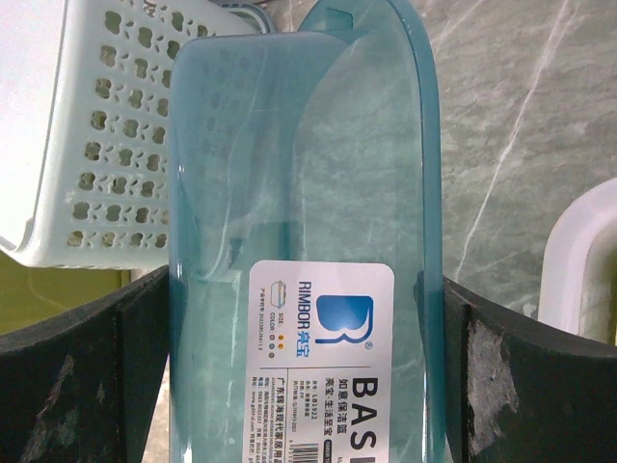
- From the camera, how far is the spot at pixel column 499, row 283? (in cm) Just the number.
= 26.1
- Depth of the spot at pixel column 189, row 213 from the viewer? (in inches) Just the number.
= 5.1
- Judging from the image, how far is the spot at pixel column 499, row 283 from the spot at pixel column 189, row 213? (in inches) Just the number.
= 8.6
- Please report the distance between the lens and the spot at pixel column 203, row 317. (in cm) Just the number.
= 12.4
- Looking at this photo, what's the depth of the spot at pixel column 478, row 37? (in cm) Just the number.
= 27.0
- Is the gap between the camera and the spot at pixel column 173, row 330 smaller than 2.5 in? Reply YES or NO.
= NO
